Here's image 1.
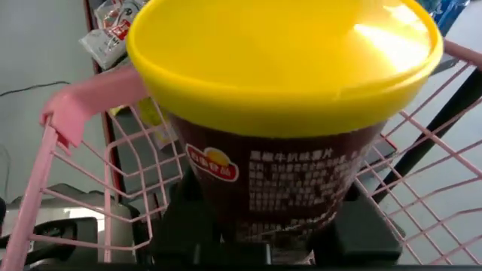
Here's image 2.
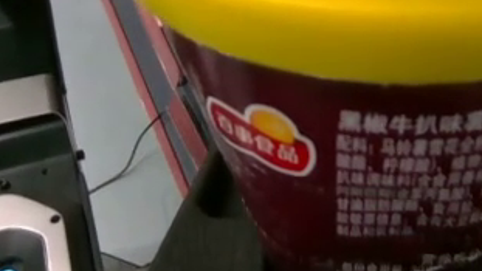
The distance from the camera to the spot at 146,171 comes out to 1174 millimetres.
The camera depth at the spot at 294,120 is 51 millimetres.
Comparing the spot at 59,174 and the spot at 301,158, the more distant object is the spot at 59,174.
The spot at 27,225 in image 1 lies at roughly 133 millimetres from the camera.
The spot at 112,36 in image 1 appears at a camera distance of 531 millimetres.
